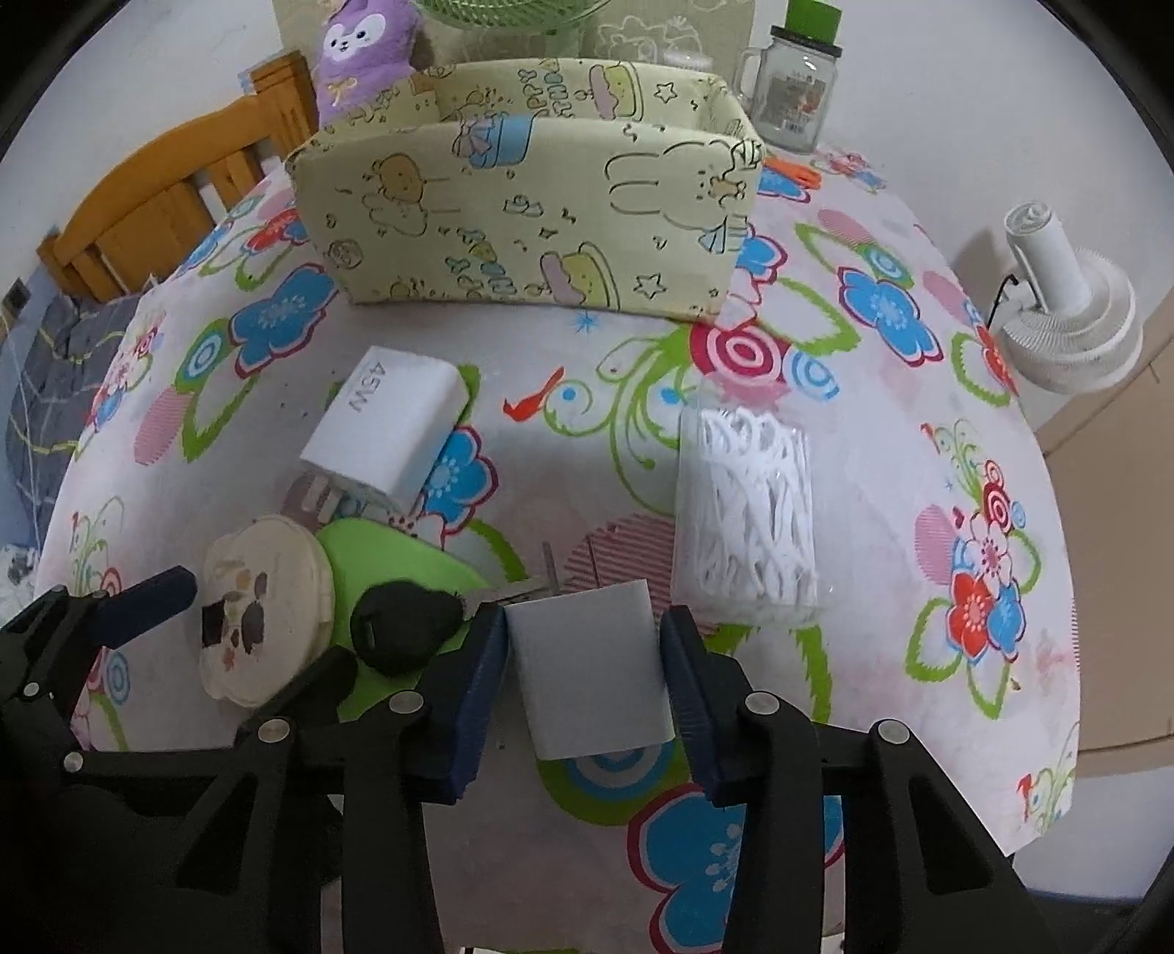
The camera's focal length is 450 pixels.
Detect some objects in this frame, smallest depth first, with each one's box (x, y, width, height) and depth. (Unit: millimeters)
- black key: [350, 580, 114, 97], 129 mm
- yellow fabric storage box: [288, 59, 474, 262], 134 mm
- green plastic object: [317, 519, 170, 202], 147 mm

